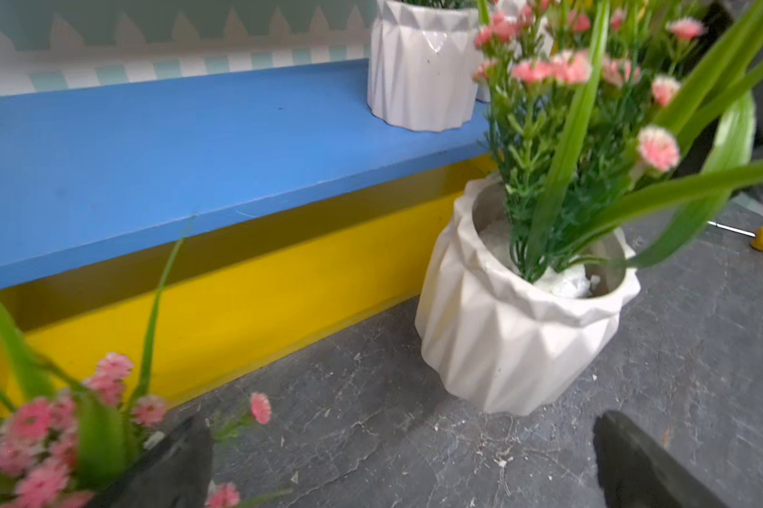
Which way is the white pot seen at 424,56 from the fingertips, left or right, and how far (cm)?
right 1.6cm
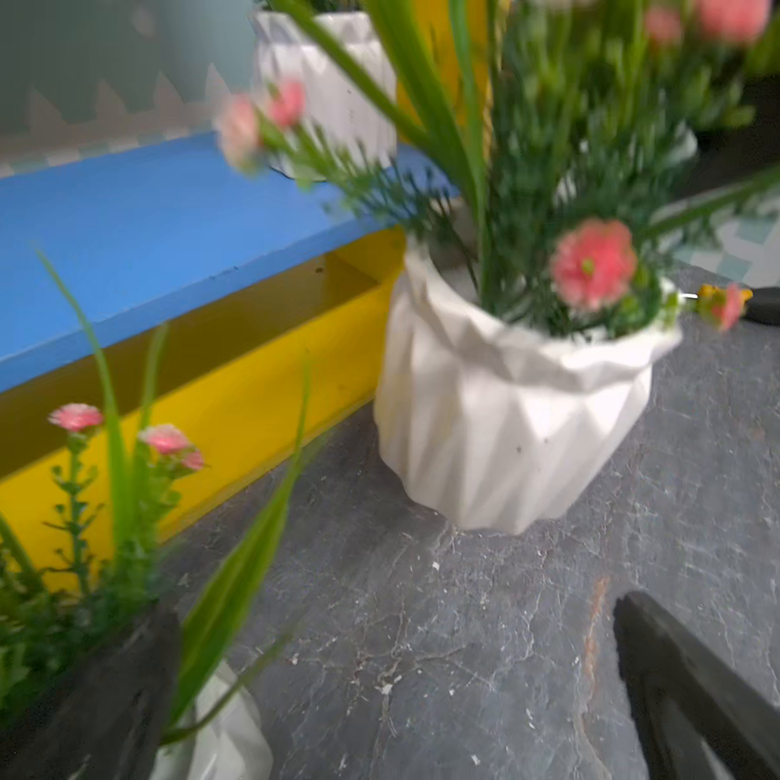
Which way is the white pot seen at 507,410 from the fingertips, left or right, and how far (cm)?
right 3.0cm
